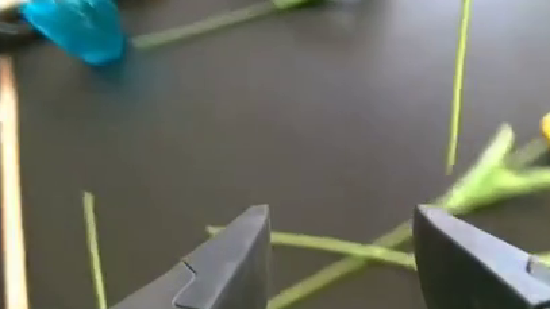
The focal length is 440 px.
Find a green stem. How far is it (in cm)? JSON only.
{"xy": [146, 41], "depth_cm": 52.5}
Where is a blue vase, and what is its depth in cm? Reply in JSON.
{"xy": [72, 11], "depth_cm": 45.1}
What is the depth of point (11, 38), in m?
0.548
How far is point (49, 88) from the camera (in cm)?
51.2
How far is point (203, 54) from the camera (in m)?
0.497
